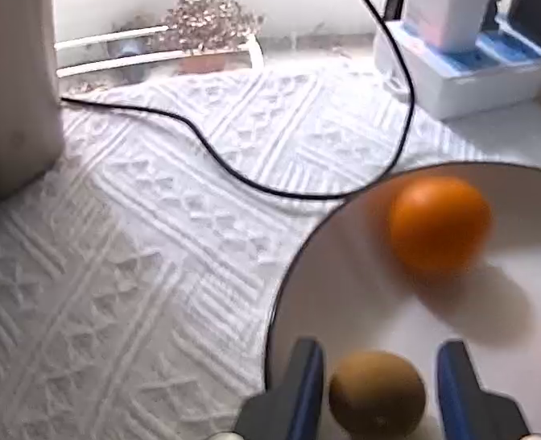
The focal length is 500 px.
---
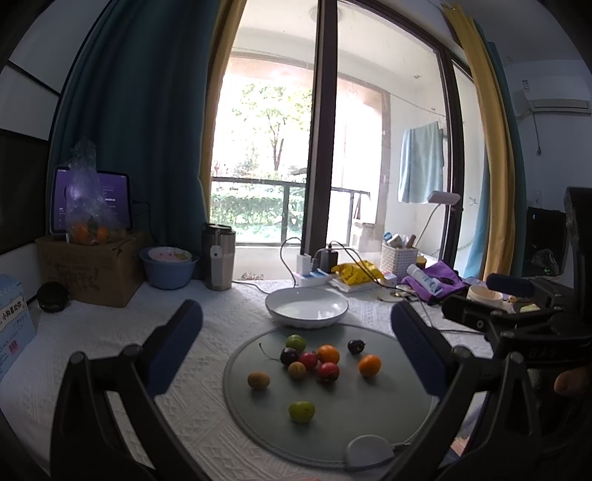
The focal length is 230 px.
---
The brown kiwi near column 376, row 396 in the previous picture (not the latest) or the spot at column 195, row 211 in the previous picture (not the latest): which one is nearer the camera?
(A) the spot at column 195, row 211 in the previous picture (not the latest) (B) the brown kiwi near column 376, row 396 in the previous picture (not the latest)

(B) the brown kiwi near column 376, row 396 in the previous picture (not the latest)

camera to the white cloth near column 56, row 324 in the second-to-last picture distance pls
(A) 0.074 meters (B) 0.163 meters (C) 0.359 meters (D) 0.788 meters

(B) 0.163 meters

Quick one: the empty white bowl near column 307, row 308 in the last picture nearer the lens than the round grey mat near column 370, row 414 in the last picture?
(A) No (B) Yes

(A) No

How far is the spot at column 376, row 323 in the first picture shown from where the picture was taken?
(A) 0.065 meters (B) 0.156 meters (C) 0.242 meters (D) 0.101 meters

(B) 0.156 meters

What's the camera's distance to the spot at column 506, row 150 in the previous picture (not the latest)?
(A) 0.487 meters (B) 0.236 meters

(B) 0.236 meters

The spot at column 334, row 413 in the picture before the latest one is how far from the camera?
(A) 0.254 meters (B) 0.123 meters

(B) 0.123 meters

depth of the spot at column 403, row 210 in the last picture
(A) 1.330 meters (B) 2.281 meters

(B) 2.281 meters

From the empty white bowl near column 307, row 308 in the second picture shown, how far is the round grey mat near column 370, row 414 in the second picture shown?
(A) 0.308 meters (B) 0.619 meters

(A) 0.308 meters

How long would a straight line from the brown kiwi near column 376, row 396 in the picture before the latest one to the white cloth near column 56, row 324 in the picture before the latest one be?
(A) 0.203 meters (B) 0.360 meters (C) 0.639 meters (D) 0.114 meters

(D) 0.114 meters

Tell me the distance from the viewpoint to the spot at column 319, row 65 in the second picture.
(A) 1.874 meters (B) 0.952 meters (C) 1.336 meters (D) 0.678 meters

(D) 0.678 meters

